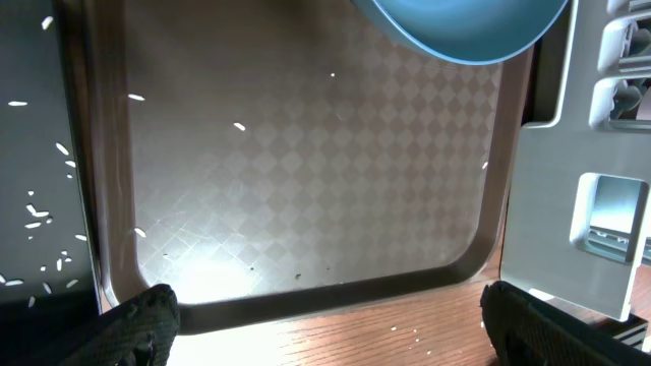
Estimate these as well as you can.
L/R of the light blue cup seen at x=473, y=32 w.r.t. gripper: right
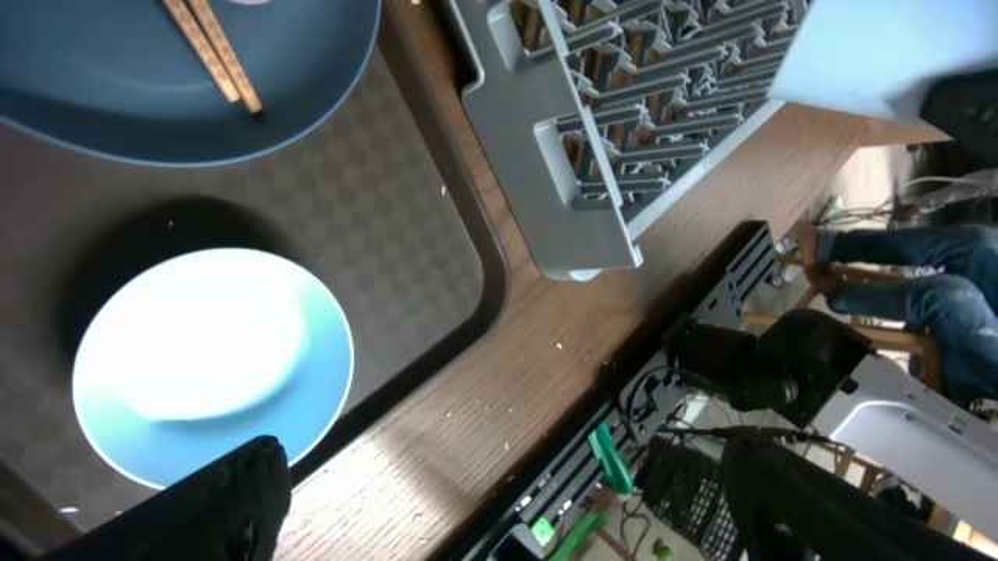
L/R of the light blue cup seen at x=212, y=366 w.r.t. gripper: left
